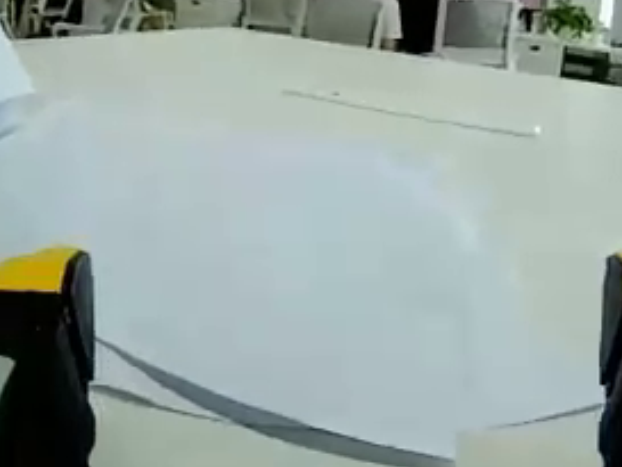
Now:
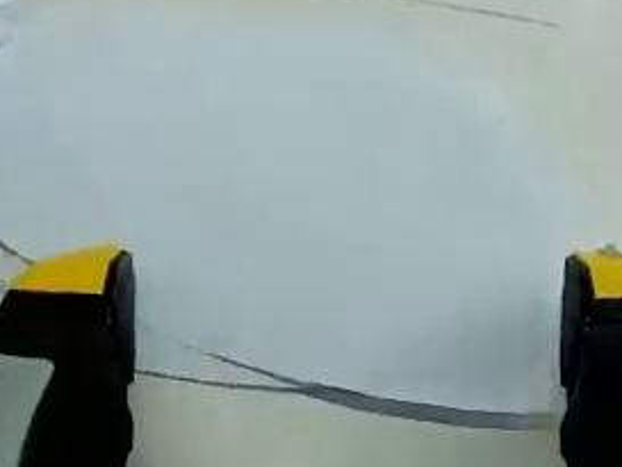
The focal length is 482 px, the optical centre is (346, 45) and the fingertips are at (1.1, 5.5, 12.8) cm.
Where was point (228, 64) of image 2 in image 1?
[232, 170]
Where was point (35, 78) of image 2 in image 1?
[55, 166]
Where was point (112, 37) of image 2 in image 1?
[126, 136]
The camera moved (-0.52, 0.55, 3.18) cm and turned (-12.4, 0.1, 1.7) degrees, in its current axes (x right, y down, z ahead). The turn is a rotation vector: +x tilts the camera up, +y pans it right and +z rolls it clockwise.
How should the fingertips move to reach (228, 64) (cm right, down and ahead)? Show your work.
In image 1: (232, 170)
Lens distortion: small
With the camera's turn undone = (232, 170) rotated by (12.4, -0.1, -1.7) degrees = (237, 66)
Parallax in x = 237 − 228 = 9 px, too small to triangulate
Estimated depth ≈ 27.9 cm
Right of the camera ≈ -7.0 cm
Down from the camera ≈ 1.2 cm
From the fingertips = (right, down, depth) − fingertips = (-7.0, 1.2, 27.9) − (1.1, 5.5, 12.8) = (-8.1, -4.3, 15.1) cm
Between the fingers? no
